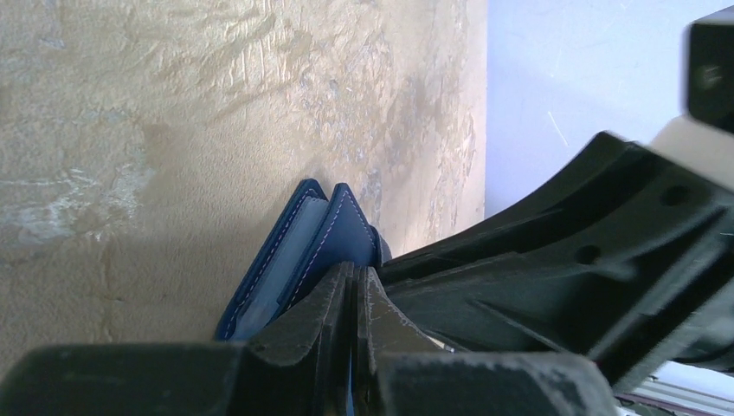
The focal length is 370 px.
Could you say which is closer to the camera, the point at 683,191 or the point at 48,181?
the point at 48,181

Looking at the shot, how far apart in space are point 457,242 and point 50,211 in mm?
137

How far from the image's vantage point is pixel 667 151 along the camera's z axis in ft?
0.498

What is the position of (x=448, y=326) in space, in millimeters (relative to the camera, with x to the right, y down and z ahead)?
(32, 48, 155)

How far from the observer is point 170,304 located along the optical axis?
0.343ft

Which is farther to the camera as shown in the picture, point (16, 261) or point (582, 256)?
point (582, 256)

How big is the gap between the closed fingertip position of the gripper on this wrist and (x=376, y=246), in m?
0.030

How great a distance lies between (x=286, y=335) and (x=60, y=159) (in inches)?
2.36

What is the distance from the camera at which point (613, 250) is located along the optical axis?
0.126 meters

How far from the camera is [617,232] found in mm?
128

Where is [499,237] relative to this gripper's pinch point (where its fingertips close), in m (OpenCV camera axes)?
(0.063, -0.013, 0.012)

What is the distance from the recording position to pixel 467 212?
476 millimetres

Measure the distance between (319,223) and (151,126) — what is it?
2.52 inches

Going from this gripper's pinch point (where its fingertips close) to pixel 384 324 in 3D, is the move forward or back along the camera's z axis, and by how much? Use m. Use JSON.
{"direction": "back", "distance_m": 0.064}

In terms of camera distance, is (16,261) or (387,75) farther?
(387,75)

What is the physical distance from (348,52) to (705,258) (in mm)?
162

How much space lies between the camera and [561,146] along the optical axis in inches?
21.00

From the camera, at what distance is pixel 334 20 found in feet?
0.527

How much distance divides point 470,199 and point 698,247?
36.3 centimetres

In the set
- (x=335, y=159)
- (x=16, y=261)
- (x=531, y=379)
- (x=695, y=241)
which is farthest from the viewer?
(x=335, y=159)

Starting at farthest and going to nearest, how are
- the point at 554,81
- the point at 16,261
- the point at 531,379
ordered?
the point at 554,81 → the point at 16,261 → the point at 531,379

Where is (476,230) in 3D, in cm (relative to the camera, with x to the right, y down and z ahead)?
(4.6, 0.8, 16.6)

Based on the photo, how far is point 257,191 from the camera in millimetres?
131

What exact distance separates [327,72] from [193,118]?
0.073 m

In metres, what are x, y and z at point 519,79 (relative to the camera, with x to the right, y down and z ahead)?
(0.203, -0.182, 0.510)

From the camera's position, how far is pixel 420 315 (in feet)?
0.504

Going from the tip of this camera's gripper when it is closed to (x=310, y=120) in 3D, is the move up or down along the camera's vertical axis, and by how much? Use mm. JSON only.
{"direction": "up", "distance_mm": 62}
